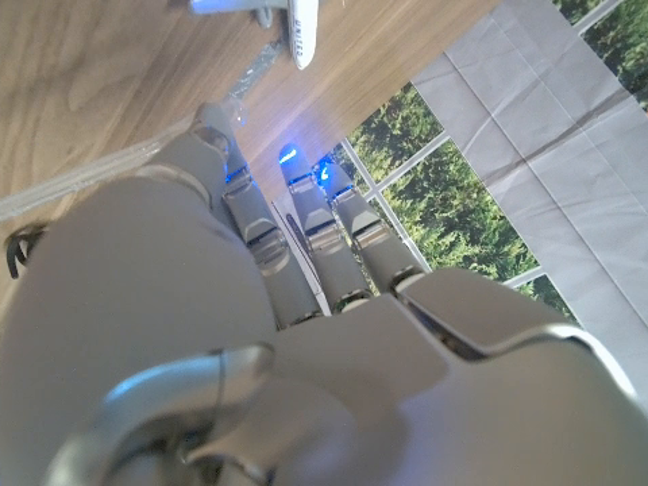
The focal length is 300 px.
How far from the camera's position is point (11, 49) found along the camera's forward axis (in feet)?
0.387

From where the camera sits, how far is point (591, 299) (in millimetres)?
386

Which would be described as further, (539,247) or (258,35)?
(539,247)

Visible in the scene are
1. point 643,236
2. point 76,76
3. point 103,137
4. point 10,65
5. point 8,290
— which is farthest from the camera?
point 643,236

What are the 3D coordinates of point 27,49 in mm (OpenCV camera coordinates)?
(-129, -77, 122)

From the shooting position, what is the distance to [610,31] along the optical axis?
0.352 metres

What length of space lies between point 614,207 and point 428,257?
0.652 feet

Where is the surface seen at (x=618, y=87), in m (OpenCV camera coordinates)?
(0.309, -0.151, 0.355)

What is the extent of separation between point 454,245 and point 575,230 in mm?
127

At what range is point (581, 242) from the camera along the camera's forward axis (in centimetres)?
38.3

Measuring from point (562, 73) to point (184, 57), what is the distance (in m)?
0.407

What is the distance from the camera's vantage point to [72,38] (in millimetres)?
129

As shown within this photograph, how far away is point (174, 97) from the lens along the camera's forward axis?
0.642 feet

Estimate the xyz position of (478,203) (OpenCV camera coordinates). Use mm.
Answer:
(199, -48, 418)

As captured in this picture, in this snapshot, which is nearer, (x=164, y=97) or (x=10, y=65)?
(x=10, y=65)

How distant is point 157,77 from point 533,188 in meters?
0.416

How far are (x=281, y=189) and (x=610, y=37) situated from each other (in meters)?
0.421

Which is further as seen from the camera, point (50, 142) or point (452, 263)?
point (452, 263)

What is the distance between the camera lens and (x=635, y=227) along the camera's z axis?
364 millimetres

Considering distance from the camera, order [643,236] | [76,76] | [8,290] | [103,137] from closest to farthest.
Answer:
1. [76,76]
2. [103,137]
3. [8,290]
4. [643,236]

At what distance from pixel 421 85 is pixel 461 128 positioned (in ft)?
0.248

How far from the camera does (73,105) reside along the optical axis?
0.156m

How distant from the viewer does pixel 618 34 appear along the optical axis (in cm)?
35.0
